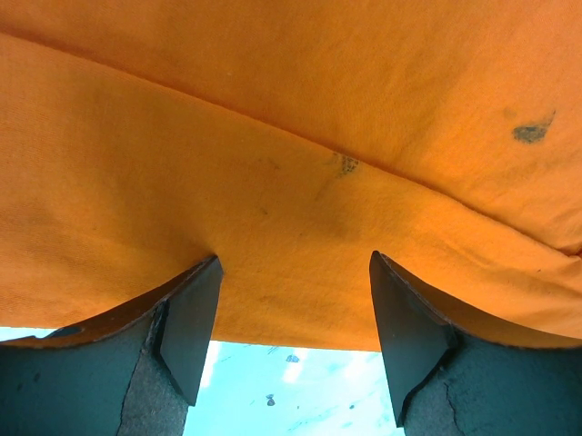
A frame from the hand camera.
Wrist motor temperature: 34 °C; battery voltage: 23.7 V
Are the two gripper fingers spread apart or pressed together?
Spread apart

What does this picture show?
A robot gripper's two dark fingers are in front of a large piece of orange fabric, with a pale blue surface visible along the bottom.

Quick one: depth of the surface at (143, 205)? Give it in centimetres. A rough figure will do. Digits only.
12

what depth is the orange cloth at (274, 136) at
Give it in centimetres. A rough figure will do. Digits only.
13

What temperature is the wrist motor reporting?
The wrist motor is reporting 34 °C.

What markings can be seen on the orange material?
It has a few small, dark smudges or stains.

